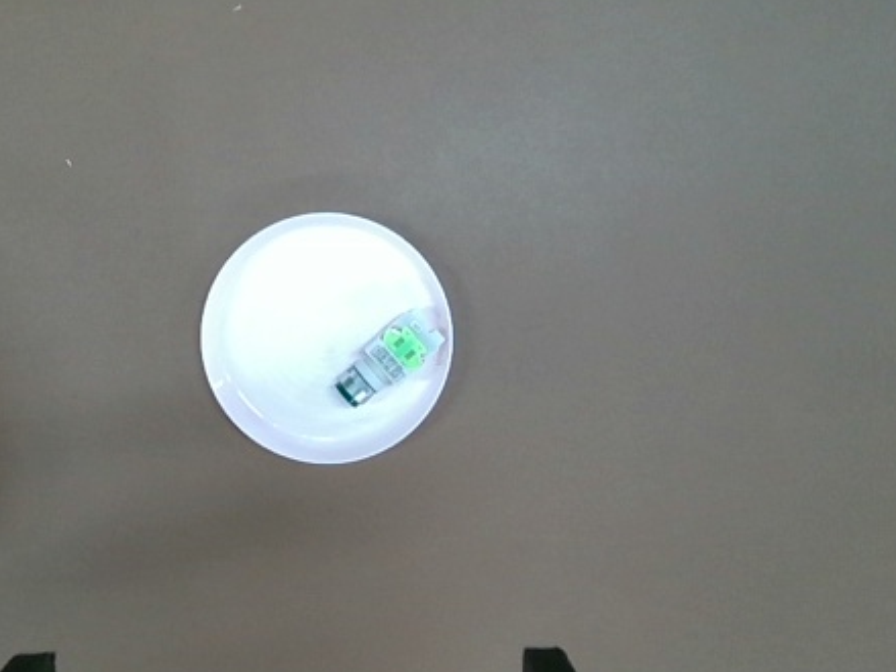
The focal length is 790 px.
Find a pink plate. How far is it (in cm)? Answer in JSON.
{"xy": [278, 325], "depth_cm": 58.8}
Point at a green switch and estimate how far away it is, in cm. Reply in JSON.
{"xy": [390, 358], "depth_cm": 57.0}
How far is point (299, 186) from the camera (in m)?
0.58
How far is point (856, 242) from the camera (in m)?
0.57
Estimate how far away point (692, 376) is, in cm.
59.1
